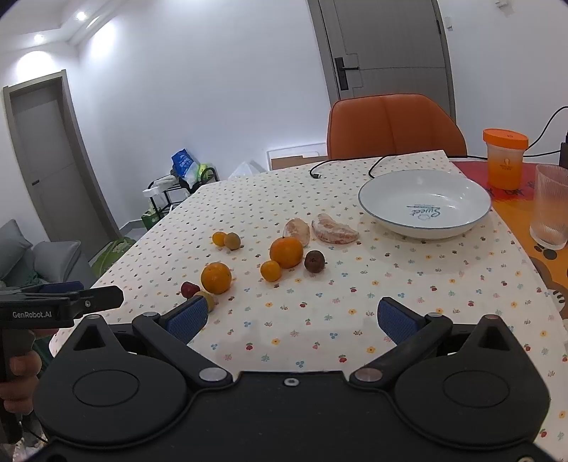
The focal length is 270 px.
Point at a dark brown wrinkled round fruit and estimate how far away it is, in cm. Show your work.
Position in the image: (314, 262)
Edges: (315, 250), (315, 273)
Span in the image = 273 - 250 = 23 px
Physical span ≈ 2.8 cm
Distance = focal length × physical span / span in the image = 270 × 2.8 / 23 = 32.9 cm
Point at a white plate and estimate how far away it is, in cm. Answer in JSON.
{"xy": [421, 204], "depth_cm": 40.1}
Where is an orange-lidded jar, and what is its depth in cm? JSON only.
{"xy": [507, 146], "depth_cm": 34.8}
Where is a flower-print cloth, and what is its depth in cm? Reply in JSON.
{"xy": [304, 321], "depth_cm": 26.0}
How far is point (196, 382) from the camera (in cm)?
5.3
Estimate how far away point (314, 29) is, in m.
1.402
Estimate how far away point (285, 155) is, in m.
1.924
